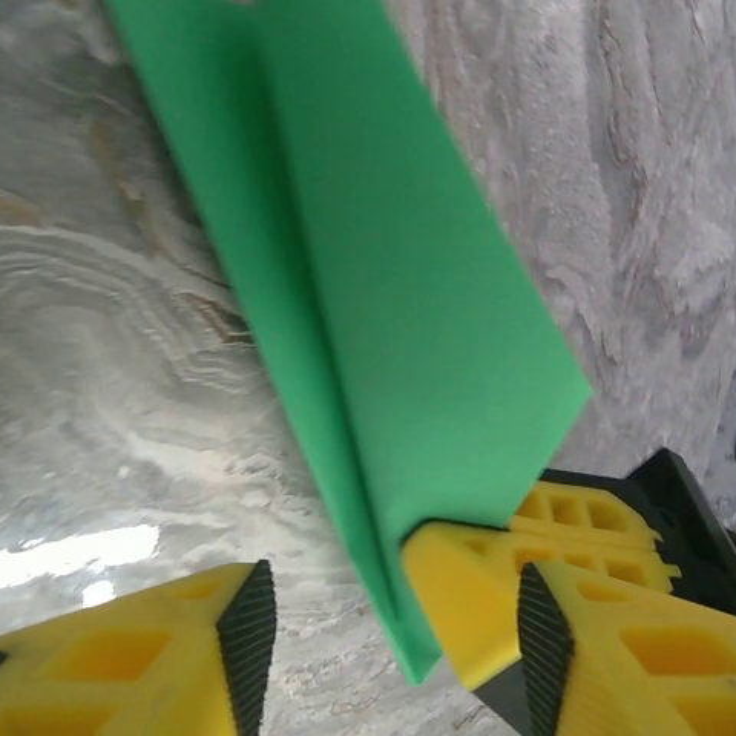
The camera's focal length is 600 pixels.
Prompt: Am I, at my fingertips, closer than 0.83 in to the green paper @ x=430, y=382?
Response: no

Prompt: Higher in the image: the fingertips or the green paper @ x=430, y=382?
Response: the green paper @ x=430, y=382

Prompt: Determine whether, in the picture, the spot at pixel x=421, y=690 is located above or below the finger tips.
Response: below

